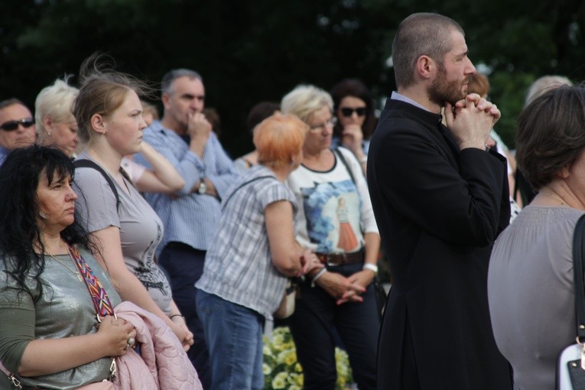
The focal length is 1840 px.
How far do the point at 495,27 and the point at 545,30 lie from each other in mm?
822

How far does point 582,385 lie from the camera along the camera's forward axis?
5051 millimetres

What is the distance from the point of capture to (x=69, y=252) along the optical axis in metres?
7.48

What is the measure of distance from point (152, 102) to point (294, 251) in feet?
33.7

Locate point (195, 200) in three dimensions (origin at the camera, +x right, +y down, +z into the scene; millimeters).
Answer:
(-674, 40, 12750)

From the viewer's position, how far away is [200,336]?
12.4 m

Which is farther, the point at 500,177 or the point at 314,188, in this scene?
the point at 314,188

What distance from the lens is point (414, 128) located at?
6883mm

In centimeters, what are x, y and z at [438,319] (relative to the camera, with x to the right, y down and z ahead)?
(53, 45, 671)

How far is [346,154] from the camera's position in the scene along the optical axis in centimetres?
1187

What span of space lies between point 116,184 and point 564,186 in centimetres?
317

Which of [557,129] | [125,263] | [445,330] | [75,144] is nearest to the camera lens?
[557,129]

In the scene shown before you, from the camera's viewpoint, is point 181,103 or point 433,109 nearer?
point 433,109

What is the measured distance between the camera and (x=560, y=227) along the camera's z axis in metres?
5.40

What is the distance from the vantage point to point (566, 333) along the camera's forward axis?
5.30 m

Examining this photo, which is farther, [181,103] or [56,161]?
[181,103]

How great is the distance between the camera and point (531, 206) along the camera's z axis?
5.73m

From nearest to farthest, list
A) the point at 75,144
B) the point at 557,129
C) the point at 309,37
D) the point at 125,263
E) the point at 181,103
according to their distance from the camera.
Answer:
the point at 557,129 → the point at 125,263 → the point at 75,144 → the point at 181,103 → the point at 309,37

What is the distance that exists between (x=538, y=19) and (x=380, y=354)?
15.2m

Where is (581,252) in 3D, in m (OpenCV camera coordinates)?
(0.82, 0.16, 5.18)

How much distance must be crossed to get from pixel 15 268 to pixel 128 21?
18.0 metres

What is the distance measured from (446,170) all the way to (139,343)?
1.62 m

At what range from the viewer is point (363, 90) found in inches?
569
